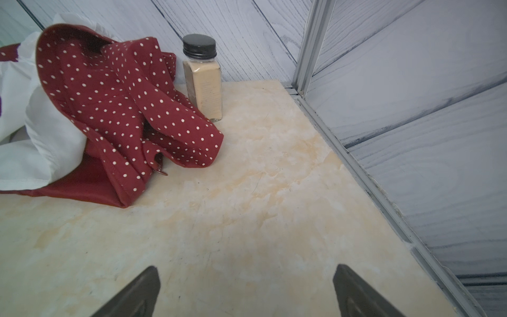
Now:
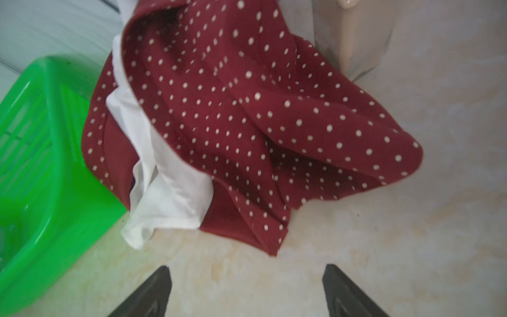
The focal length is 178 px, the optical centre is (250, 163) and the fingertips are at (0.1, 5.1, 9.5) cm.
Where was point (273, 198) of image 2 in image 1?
[137, 152]
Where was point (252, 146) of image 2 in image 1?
[131, 121]
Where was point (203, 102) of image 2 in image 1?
[100, 92]
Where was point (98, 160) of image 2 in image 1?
out of view
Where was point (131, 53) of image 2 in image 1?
[50, 40]
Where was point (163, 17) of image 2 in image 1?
[89, 42]
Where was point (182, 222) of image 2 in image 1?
[23, 182]
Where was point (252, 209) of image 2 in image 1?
[116, 159]
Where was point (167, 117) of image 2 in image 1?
[60, 87]
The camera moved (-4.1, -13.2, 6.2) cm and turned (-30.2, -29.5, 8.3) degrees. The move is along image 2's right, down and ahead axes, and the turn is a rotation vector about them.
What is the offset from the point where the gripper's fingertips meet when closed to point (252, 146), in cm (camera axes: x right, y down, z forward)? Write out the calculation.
Same point in image 1: (131, 121)
Lens distortion: small
With the camera's turn undone = (131, 121) rotated by (30.2, 29.5, -8.3) degrees = (212, 32)
Shift in y = 32 - 146 = -114 px
Pixels from centre = 32 - 163 = -131 px
Depth = (focal length * move down - pixels from centre * move ahead) / shift = (178 * (-13.2) - (-131) * 6.2) / (-114) = (-2349.6 - (-812.2)) / (-114) = -1537.4 / (-114) = 13.5 cm
Right of the camera = (x - centre x) * depth / focal length = (252 - 250) * 13.5 / 178 = 0.2 cm
Down from the camera = (y - centre y) * depth / focal length = (146 - 163) * 13.5 / 178 = -1.3 cm
Offset = (right, down, depth) - fingertips = (0.2, -1.3, 13.5) - (0.1, 5.1, 9.5) = (0.1, -6.4, 4.0) cm
If I closed now, would that point be between the fingertips? no
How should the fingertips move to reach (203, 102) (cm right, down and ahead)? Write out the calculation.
Same point in image 1: (100, 92)
Lens distortion: small
With the camera's turn undone = (100, 92) rotated by (30.2, 29.5, -8.3) degrees = (178, 9)
Shift in y = 9 - 102 = -93 px
Pixels from centre = 9 - 163 = -154 px
Depth = (focal length * move down - pixels from centre * move ahead) / shift = (178 * (-13.2) - (-154) * 6.2) / (-93) = (-2349.6 - (-954.8)) / (-93) = -1394.8 / (-93) = 15.0 cm
Right of the camera ≈ -4.0 cm
Down from the camera ≈ -4.8 cm
Offset = (right, down, depth) - fingertips = (-4.0, -4.8, 15.0) - (0.1, 5.1, 9.5) = (-4.1, -9.9, 5.5) cm
If I closed now, would that point be between the fingertips? no
